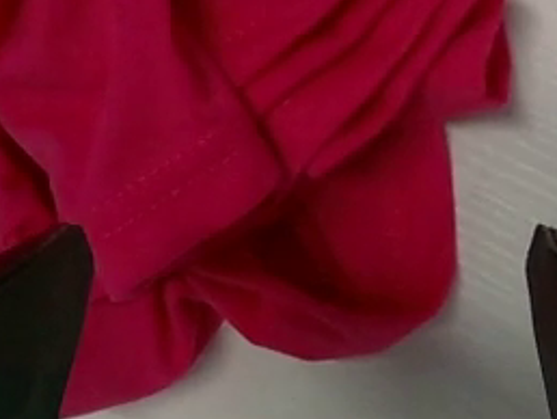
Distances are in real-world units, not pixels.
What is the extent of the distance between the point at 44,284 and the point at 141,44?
0.255 feet

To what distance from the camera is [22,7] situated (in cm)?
20.5

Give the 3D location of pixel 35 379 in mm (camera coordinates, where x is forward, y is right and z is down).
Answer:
(127, -35, 24)

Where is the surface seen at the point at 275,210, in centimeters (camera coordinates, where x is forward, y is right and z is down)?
(21.7, -0.1, 0.0)

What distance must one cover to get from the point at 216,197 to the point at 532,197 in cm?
7.8

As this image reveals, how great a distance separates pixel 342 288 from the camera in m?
0.231

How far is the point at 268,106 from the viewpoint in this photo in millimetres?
197

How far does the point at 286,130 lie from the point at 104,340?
9.1cm

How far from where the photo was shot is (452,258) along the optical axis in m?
0.218

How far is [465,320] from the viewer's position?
22.0cm

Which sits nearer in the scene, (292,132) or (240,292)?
(292,132)

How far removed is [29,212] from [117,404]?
0.207 ft

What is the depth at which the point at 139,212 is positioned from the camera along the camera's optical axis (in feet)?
0.628

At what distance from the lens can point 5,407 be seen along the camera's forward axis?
4.60 inches

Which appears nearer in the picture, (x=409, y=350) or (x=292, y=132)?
(x=292, y=132)

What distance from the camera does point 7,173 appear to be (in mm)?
244

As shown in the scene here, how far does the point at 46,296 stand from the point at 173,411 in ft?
0.494

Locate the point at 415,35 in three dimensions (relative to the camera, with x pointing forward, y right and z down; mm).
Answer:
(186, 31, -39)

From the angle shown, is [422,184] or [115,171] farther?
[422,184]

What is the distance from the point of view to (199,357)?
0.868 feet
